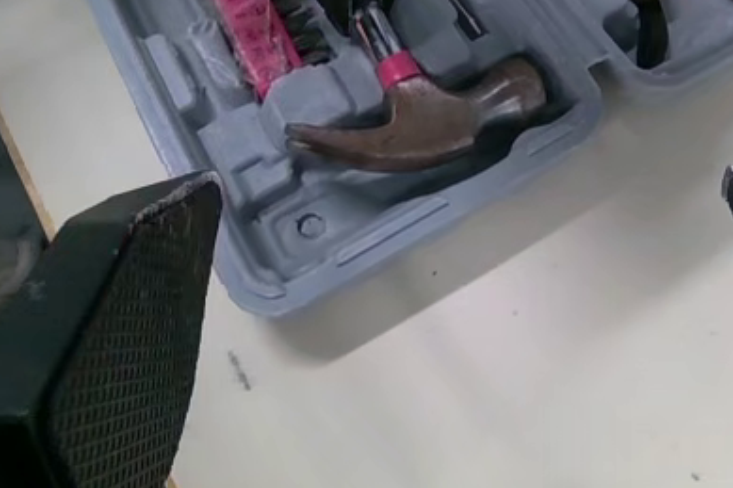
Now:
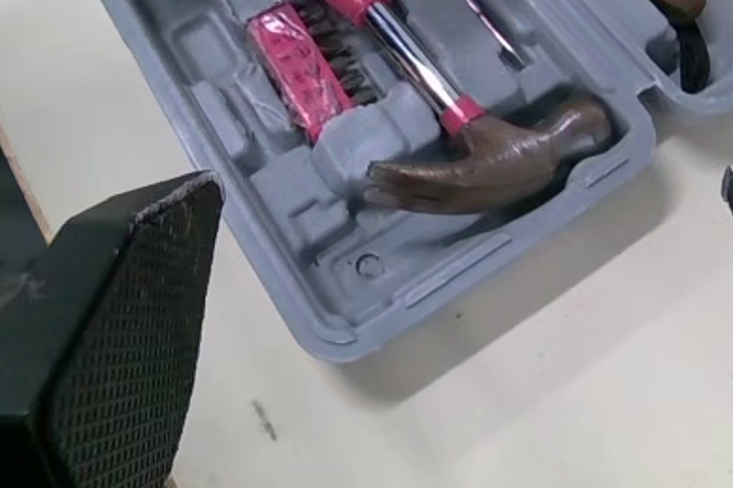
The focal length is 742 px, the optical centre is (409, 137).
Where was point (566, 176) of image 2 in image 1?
[509, 144]
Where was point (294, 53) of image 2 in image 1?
[249, 11]
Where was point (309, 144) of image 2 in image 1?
[258, 101]
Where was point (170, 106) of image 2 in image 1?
[122, 57]
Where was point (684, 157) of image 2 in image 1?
[636, 131]
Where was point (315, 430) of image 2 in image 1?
[245, 384]
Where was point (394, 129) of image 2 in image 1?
[342, 89]
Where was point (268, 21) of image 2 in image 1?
out of view
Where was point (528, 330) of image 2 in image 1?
[465, 297]
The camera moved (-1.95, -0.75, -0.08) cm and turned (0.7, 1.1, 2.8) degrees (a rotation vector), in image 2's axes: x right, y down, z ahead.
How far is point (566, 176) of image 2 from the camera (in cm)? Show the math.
Match in image 1: (509, 144)
Lens distortion: small
Corrected for the turn = (509, 144) rotated by (-0.7, -1.1, -2.8) degrees = (495, 149)
Shift in x = 495 - 566 = -71 px
Pixels from centre = 495 - 409 = 86 px
Depth = (focal length × move right - pixels from centre × move ahead) / shift = (742 × (-1.95) - 86 × (-0.08)) / (-71) = (-1446.9 - (-6.88)) / (-71) = -1440.02 / (-71) = 20.3 cm
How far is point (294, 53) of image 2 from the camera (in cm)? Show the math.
Match in image 1: (249, 11)
Lens distortion: small
Corrected for the turn = (249, 11) rotated by (-0.7, -1.1, -2.8) degrees = (229, 28)
Shift in x = 229 - 294 = -65 px
Pixels from centre = 229 - 409 = -180 px
Depth = (focal length × move right - pixels from centre × move ahead) / shift = (742 × (-1.95) - (-180) × (-0.08)) / (-65) = (-1446.9 - 14.4) / (-65) = -1461.3 / (-65) = 22.5 cm
